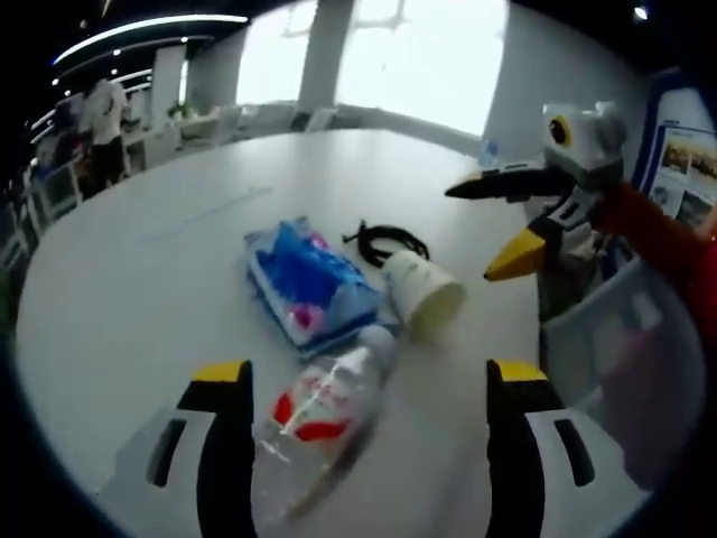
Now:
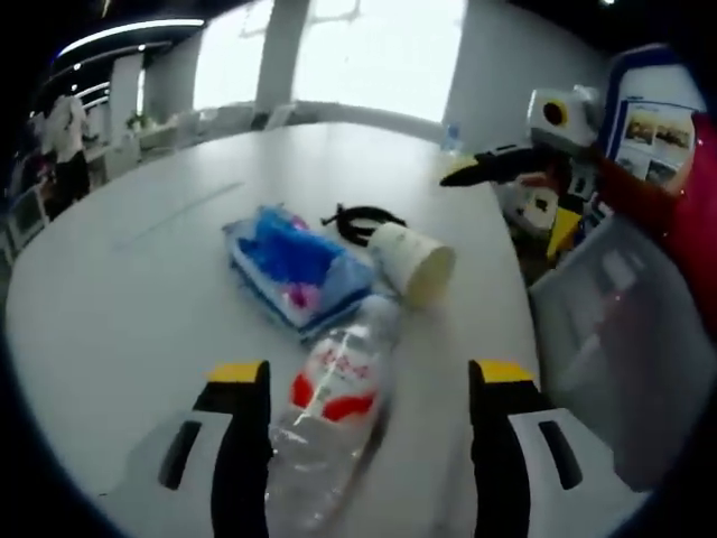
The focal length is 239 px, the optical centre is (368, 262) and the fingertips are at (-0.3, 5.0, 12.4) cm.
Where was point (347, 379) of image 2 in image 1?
[326, 406]
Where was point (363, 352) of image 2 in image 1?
[347, 383]
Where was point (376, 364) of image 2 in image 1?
[357, 397]
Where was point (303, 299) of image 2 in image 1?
[307, 319]
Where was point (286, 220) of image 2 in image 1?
[304, 237]
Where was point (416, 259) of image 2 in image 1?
[421, 293]
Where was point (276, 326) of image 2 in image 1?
[279, 342]
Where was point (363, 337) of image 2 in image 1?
[352, 369]
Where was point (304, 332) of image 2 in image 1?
[302, 351]
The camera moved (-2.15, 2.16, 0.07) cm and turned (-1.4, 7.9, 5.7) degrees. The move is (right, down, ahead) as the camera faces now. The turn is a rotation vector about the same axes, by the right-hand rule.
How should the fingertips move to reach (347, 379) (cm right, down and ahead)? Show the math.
In image 1: (326, 406)
Lens distortion: too large to triangulate
Depth ≈ 11.8 cm
Right of the camera ≈ -1.1 cm
Down from the camera ≈ 6.3 cm
Offset = (right, down, depth) - fingertips = (-1.1, 6.3, 11.8) - (-0.3, 5.0, 12.4) = (-0.8, 1.3, -0.6) cm
Would closing now pinch that exact spot? maybe
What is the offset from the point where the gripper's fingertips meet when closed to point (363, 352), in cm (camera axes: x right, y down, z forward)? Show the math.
In image 1: (347, 383)
Lens distortion: small
Corrected for the turn = (347, 383) rotated by (1.4, -7.9, -5.7) degrees = (326, 381)
Shift in x = 326 - 363 = -37 px
Pixels from centre = 326 - 368 = -42 px
Depth = (focal length * move right - pixels from centre * move ahead) / shift = (239 * (-2.15) - (-42) * 0.07) / (-37) = (-513.85 - (-2.94)) / (-37) = -510.91 / (-37) = 13.8 cm
Right of the camera ≈ -0.3 cm
Down from the camera ≈ 5.5 cm
Offset = (right, down, depth) - fingertips = (-0.3, 5.5, 13.8) - (-0.3, 5.0, 12.4) = (0.0, 0.5, 1.4) cm
Would closing now pinch that exact spot? maybe
